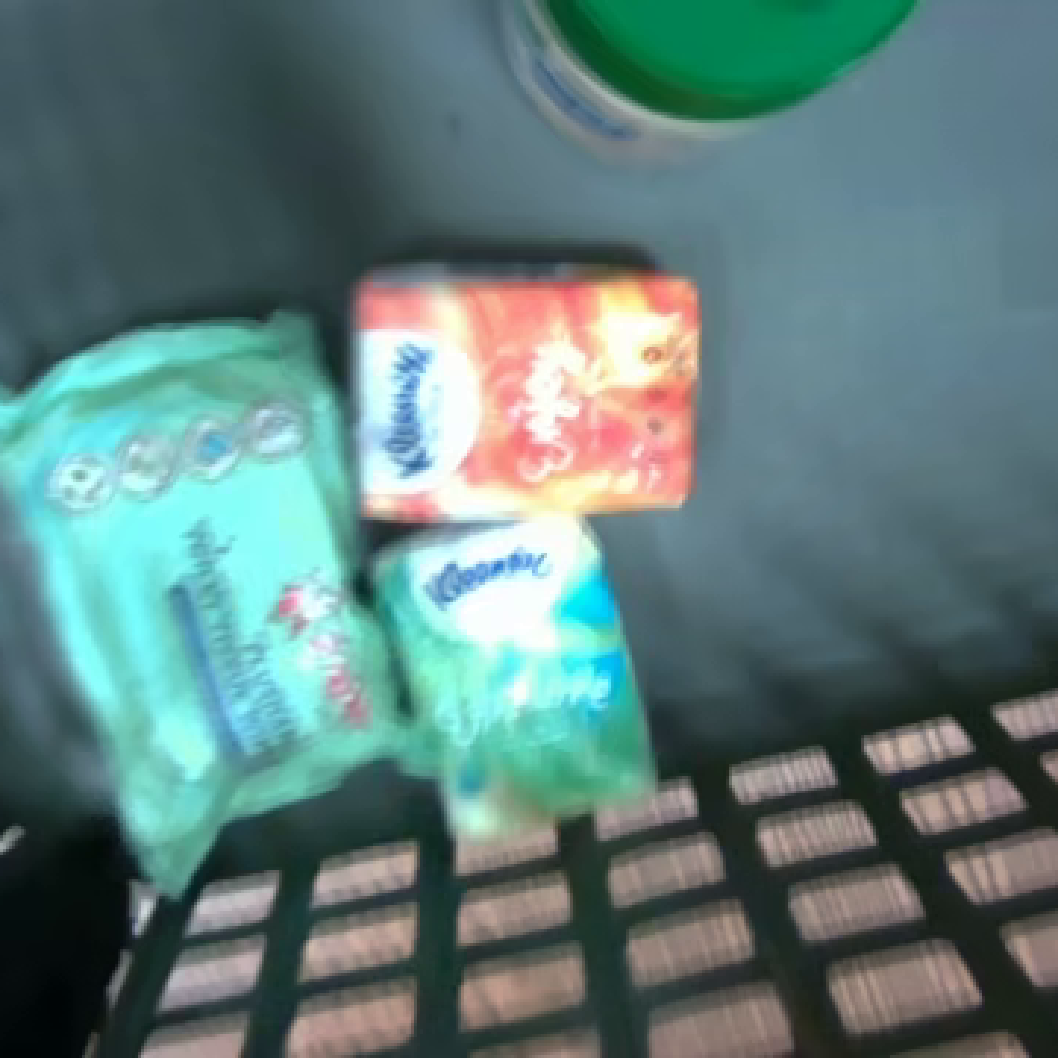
**The orange packet: how wide? Answer in inches.**
2.0 inches.

**Quick one: the green lid or the orange packet, which is farther out from the camera?**
The orange packet.

**Measure longest side of the orange packet. Answer in inches.**
3.0 inches.

